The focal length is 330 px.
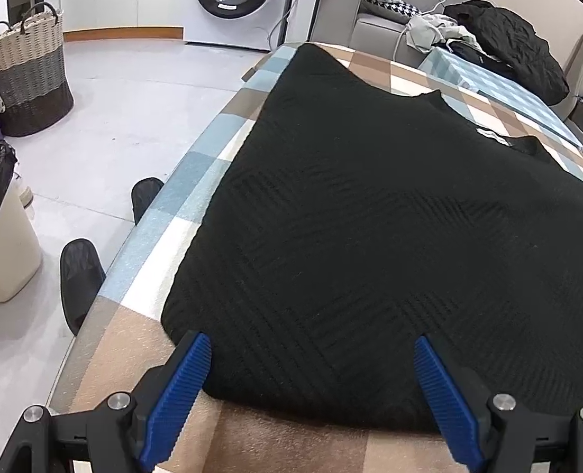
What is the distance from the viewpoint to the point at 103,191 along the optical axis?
859 millimetres

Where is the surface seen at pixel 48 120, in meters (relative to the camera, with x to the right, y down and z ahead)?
(-1.019, -0.493, 1.025)

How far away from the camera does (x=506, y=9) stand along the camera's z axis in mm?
1319

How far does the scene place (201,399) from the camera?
0.416 ft

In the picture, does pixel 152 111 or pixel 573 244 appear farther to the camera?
pixel 152 111

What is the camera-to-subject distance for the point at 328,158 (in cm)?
21.3

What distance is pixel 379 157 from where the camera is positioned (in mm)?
225

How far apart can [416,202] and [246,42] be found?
6.325 feet

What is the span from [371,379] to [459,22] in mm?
1924

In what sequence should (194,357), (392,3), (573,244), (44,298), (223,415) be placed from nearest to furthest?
1. (194,357)
2. (223,415)
3. (573,244)
4. (44,298)
5. (392,3)

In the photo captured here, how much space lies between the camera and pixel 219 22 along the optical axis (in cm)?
162.0

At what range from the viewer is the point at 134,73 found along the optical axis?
4.632 feet

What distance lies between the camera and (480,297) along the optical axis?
0.17 m

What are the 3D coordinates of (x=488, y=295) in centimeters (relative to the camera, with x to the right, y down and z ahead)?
(11.6, 3.4, 16.6)

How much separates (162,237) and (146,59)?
6.123ft

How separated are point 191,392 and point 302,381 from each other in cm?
5.0

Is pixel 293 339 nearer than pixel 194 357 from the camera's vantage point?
No

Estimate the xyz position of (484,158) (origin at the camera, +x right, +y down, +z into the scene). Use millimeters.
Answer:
(179, -76, 261)

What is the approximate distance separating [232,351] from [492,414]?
0.338 feet

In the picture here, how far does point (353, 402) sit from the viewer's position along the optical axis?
0.12 m

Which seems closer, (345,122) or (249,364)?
(249,364)

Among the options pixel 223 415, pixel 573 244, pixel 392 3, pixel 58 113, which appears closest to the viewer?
pixel 223 415

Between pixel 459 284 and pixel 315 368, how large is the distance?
3.88 inches
